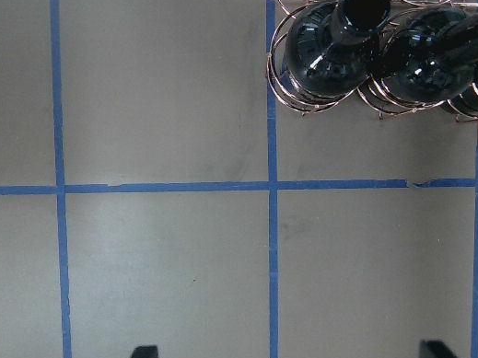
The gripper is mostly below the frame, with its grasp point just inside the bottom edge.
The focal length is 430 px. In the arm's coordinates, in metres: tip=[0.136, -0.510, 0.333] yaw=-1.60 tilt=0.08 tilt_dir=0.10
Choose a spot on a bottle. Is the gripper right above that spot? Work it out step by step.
Bottle: at (337, 68)
Going straight down, the gripper lands at: (269, 241)
Offset right in the picture: about 0.048 m
Offset up in the picture: about 0.146 m
Picture right, in the arm's axes = (cos(yaw), sin(yaw)) = (cos(-1.60), sin(-1.60)) = (-0.029, -1.000)
Picture up, in the arm's axes = (-sin(yaw), cos(yaw)) = (1.000, -0.029)
Move = offset right * picture right + offset up * picture up = 0.048 * (-0.029, -1.000) + 0.146 * (1.000, -0.029) = (0.145, -0.052) m
New position = tip + move = (0.136, -0.510) + (0.145, -0.052) = (0.281, -0.562) m
Distance to move = sqrt(0.145^2 + (-0.052)^2) = 0.154 m
Lined up (within 0.02 m)? 0.154 >= 0.02, so no
